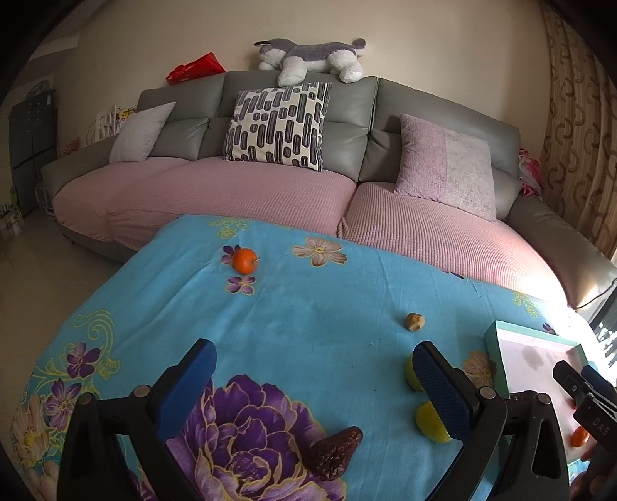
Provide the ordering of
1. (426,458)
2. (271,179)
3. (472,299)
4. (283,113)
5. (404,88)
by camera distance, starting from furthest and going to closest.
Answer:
(404,88)
(283,113)
(271,179)
(472,299)
(426,458)

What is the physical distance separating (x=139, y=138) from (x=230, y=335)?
1259mm

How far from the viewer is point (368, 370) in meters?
0.23

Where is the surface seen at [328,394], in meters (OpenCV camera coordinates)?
(0.015, 0.115, 0.201)

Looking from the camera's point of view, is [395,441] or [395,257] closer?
[395,441]

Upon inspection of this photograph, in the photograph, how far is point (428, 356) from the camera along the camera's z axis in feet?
0.30

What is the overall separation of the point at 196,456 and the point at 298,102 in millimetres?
976

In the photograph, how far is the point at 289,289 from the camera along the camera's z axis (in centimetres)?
30.8

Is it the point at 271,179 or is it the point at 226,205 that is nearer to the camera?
the point at 226,205

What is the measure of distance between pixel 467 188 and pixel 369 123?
0.52 m

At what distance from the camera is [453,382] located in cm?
7.0

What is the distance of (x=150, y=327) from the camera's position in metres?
0.22

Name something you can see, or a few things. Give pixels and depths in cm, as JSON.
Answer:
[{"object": "small brown fruit", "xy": [415, 321], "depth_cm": 26.8}, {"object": "mint-rimmed tray", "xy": [492, 347], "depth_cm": 23.9}, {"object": "blue floral tablecloth", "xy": [308, 328], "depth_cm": 26.3}, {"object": "wrinkled dark date", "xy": [334, 449], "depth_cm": 14.0}, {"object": "small orange", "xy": [244, 260], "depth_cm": 30.8}]

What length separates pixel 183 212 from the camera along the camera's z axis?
0.51 meters

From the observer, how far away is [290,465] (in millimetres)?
144

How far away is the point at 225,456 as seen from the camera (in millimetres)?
139

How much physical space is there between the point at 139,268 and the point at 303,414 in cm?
30.1

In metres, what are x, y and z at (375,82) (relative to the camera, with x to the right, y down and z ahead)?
(0.292, -0.879, 0.807)
